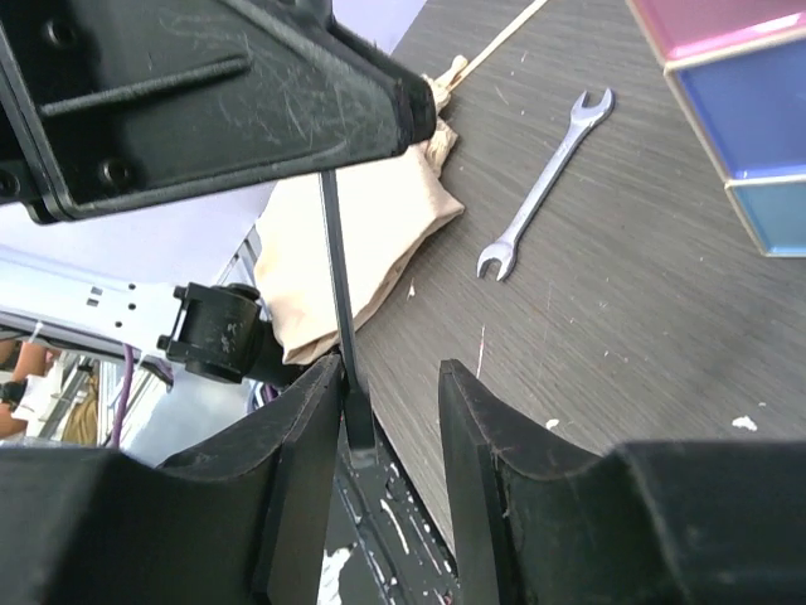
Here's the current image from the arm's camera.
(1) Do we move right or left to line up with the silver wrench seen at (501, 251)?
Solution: Right for the silver wrench seen at (501, 251).
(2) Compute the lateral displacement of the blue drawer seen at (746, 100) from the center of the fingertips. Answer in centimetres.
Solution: Best guess: 12.3 centimetres to the right.
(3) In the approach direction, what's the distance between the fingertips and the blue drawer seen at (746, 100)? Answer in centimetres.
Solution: About 8.2 centimetres.
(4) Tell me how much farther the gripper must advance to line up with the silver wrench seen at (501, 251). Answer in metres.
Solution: Roughly 0.206 metres ahead of the tips.
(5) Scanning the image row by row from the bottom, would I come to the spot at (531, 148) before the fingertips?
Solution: No.
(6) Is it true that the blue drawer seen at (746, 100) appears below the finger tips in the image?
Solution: No.
